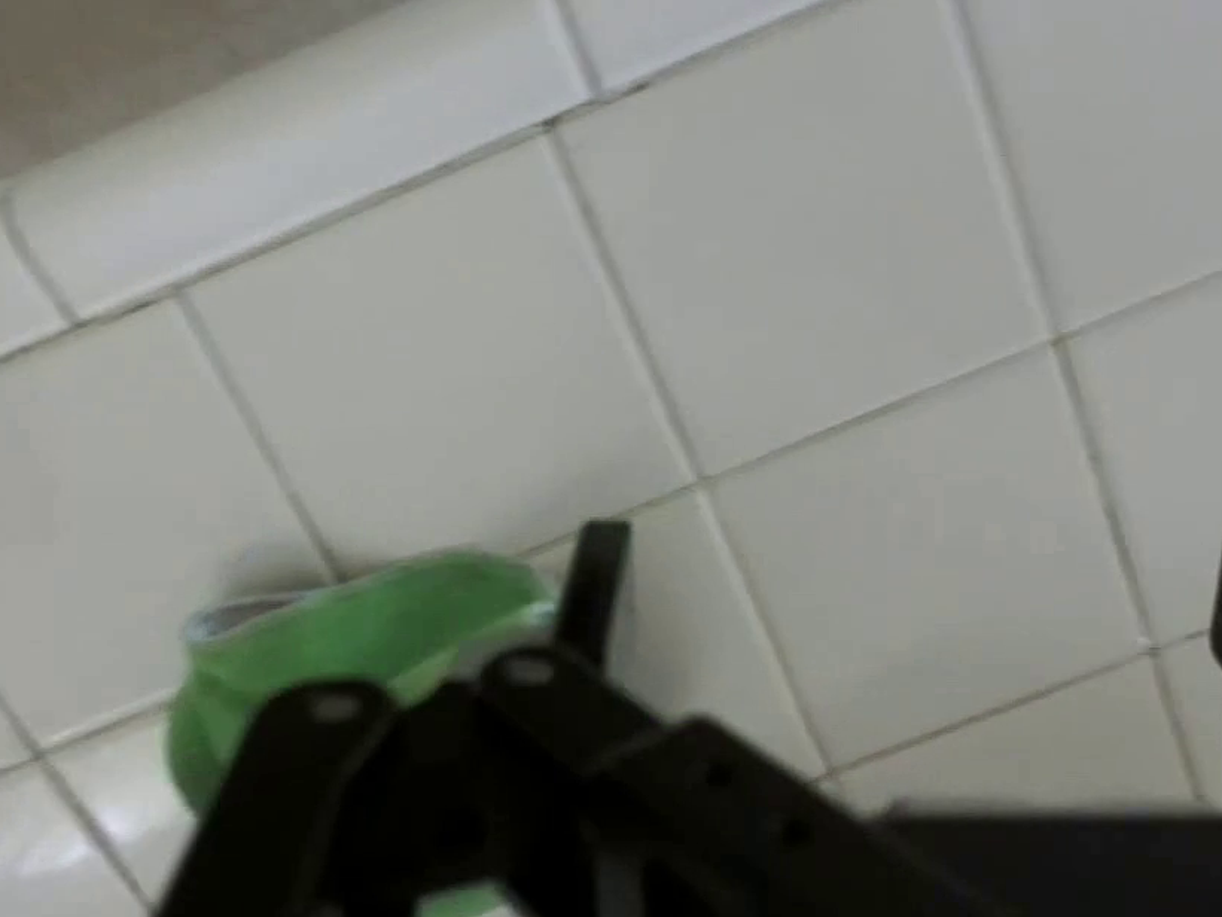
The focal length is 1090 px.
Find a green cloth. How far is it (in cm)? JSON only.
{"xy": [386, 628], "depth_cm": 32.1}
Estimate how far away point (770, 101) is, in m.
0.29
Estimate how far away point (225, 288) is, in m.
0.30
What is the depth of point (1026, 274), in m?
0.31
